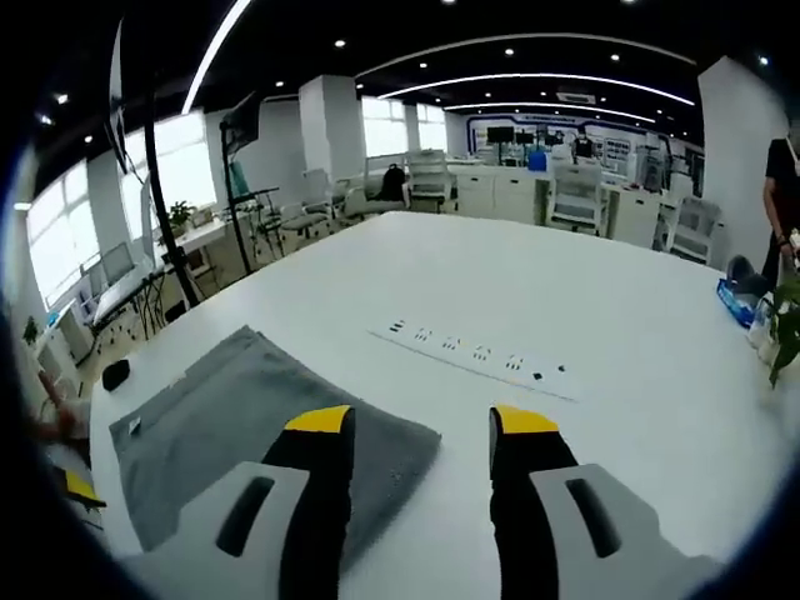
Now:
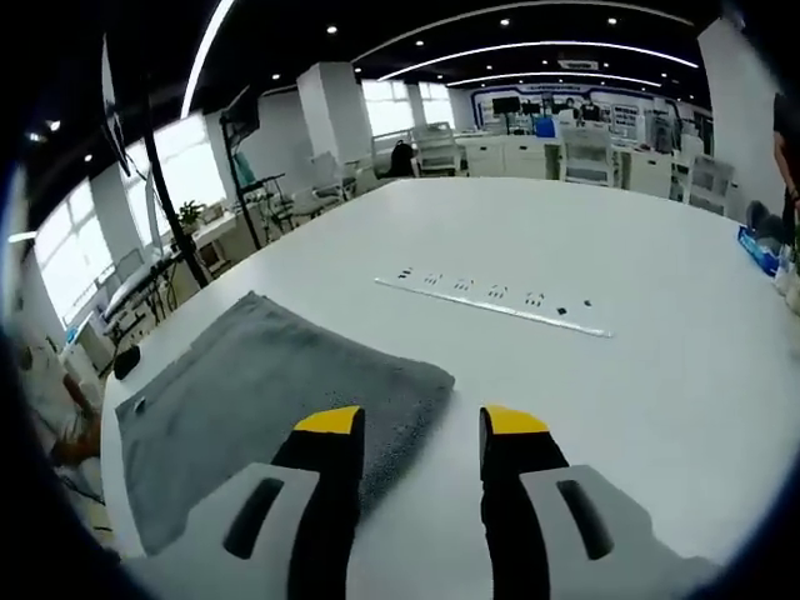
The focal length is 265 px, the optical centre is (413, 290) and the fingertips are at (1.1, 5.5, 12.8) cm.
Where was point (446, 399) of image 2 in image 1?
[434, 456]
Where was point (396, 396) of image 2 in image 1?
[392, 450]
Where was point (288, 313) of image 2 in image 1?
[286, 356]
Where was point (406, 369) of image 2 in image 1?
[400, 426]
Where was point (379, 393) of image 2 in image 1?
[376, 445]
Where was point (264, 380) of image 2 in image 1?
[265, 424]
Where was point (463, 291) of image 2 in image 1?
[450, 351]
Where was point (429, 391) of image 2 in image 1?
[419, 449]
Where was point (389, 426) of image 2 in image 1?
[387, 473]
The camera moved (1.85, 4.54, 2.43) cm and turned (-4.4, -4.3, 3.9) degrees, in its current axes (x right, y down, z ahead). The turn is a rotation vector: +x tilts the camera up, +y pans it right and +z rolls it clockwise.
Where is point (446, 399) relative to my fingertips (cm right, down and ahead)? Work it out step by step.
In image 1: (434, 456)
Lens distortion: too large to triangulate
Estimated depth: about 18.4 cm
Right of the camera: about 2.4 cm
Down from the camera: about 8.1 cm
Offset = (right, down, depth) - fingertips = (2.4, 8.1, 18.4) - (1.1, 5.5, 12.8) = (1.3, 2.6, 5.6) cm
Between the fingers? no
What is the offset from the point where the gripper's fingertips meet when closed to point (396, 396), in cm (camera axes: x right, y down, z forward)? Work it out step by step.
In image 1: (392, 450)
Lens distortion: too large to triangulate
Estimated depth: about 19.3 cm
Right of the camera: about -1.3 cm
Down from the camera: about 8.3 cm
Offset = (right, down, depth) - fingertips = (-1.3, 8.3, 19.3) - (1.1, 5.5, 12.8) = (-2.4, 2.8, 6.5) cm
Between the fingers? no
